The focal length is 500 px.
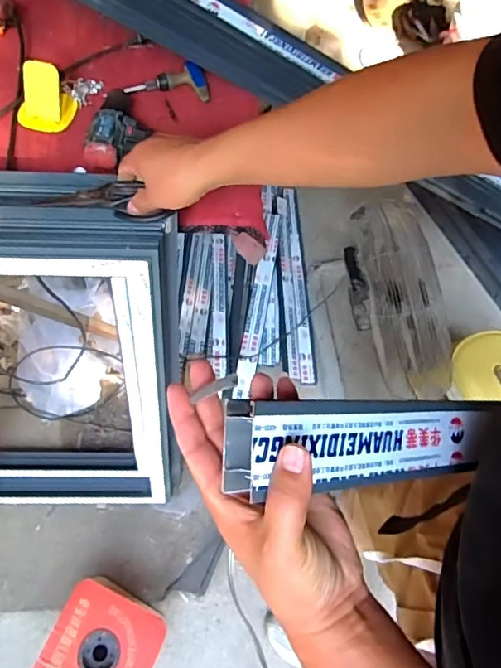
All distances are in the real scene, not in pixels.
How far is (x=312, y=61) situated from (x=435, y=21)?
5.368ft

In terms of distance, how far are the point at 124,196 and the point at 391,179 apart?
1.098 feet

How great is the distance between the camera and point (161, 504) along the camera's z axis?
130.9 cm

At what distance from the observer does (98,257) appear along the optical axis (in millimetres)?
649

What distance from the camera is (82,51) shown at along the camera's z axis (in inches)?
35.29

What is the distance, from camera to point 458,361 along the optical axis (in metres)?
1.373

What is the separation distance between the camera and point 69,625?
108.5 centimetres

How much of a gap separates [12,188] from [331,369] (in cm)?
108.2

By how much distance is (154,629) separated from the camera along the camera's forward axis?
3.641 ft

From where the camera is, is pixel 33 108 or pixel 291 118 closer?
pixel 291 118

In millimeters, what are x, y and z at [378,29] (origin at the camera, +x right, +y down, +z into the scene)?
(577, -1376, 2219)

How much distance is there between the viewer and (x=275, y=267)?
1.611 m

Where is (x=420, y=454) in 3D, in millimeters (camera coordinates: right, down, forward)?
(139, 98, 430)

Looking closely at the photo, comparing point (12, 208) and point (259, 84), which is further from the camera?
point (259, 84)

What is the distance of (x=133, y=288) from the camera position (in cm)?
69.9

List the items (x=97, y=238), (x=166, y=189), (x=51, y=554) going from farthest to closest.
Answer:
(x=51, y=554)
(x=97, y=238)
(x=166, y=189)

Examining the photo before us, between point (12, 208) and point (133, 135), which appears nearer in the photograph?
point (12, 208)

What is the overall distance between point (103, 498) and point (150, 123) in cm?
93.5

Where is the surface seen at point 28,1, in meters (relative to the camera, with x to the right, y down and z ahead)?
(-0.422, -0.632, 0.887)

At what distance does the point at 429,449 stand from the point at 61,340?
1.168m

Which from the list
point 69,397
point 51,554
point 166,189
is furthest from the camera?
point 69,397

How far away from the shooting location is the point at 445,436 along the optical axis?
0.454m

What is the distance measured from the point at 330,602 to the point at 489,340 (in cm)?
122.7
